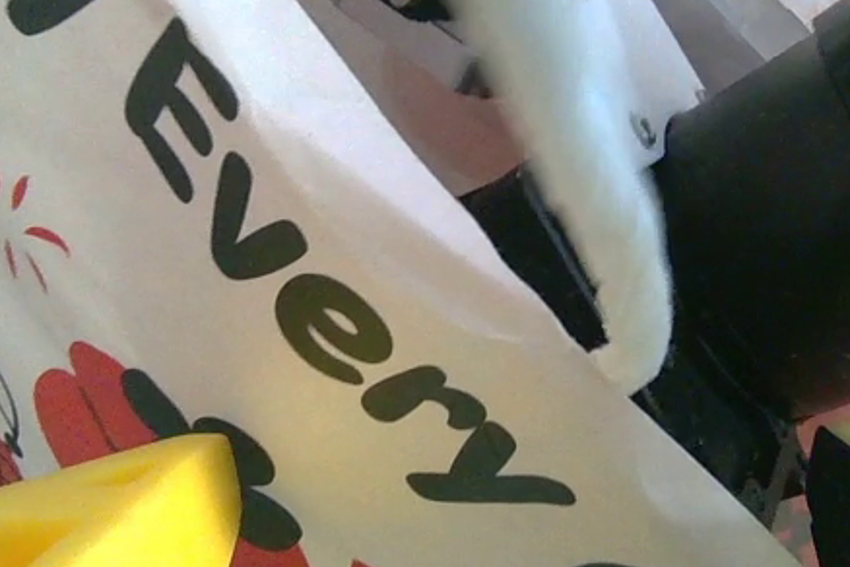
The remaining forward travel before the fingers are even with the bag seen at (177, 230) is 6 mm.
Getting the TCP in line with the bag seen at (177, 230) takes 40 mm to the left and 29 mm up.
